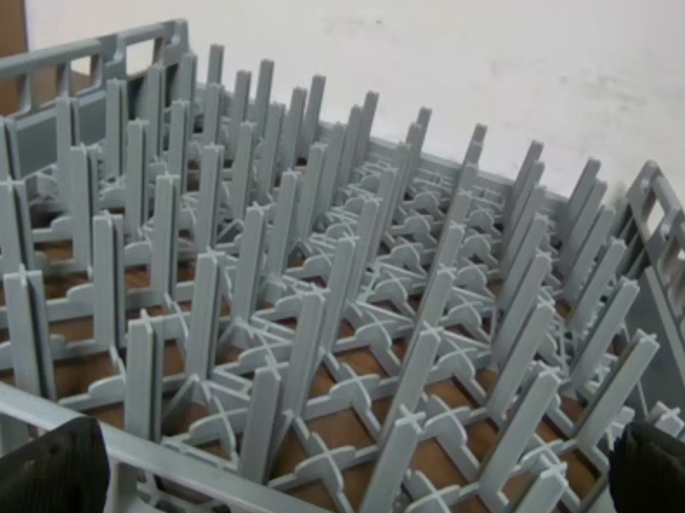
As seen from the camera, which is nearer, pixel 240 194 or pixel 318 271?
pixel 318 271

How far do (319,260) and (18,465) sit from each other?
1.087 ft

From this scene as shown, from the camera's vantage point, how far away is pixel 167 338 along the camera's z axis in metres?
0.32

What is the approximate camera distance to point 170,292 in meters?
0.35

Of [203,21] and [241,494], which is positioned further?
[203,21]

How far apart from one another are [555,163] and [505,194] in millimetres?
62

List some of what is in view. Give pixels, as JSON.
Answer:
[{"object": "rack", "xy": [321, 319]}]

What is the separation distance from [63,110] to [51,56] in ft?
0.12

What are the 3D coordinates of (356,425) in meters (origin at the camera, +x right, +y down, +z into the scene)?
(0.008, 0.090, 0.301)

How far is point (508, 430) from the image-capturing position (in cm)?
25.5

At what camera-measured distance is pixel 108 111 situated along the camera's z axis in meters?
0.47

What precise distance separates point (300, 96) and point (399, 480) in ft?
1.39

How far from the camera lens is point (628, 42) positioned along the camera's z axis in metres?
0.50

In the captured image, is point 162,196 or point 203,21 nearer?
point 162,196

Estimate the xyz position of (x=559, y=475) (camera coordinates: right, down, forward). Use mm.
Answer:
(74, 75, 190)

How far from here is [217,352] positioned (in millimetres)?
320

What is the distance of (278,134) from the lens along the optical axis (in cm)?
55.3

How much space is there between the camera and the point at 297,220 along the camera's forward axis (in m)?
0.43
